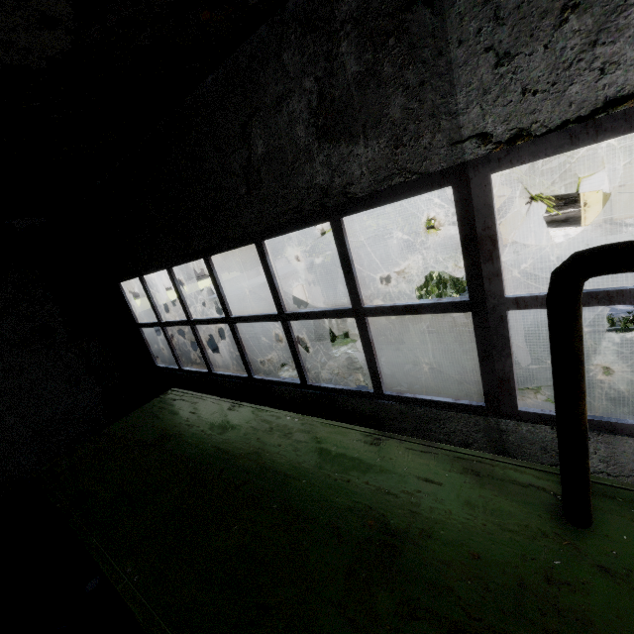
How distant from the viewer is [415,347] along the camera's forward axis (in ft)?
37.4

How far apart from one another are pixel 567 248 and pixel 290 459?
21055 millimetres

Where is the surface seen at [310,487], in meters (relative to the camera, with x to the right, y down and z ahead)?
(-0.05, 1.39, 2.58)

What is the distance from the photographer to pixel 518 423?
316 cm

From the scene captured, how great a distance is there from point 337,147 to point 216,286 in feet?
10.2

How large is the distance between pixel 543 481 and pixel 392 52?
3382 mm

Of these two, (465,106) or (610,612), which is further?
(465,106)

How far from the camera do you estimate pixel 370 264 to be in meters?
19.3

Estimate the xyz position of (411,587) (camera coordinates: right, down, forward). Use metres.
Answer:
(0.51, 1.47, 1.72)

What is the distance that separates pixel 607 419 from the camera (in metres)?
2.75

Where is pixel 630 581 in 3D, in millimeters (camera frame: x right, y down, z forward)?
(1486, 1252, 1503)

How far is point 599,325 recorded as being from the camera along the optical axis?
29.6ft

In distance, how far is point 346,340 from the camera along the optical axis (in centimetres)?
1391

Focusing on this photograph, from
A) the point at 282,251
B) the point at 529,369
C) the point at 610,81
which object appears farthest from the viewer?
the point at 282,251

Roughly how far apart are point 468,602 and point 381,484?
873mm

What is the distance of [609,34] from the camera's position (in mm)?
1902

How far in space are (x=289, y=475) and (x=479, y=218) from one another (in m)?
2.76

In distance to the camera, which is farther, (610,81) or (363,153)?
(363,153)

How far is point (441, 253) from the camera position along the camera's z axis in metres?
25.1

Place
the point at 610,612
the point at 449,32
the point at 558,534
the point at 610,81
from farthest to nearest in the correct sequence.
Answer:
the point at 449,32 → the point at 610,81 → the point at 558,534 → the point at 610,612

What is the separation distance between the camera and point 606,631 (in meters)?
1.37

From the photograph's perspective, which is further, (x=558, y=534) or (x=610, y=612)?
(x=558, y=534)

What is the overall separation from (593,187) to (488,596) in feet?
80.9
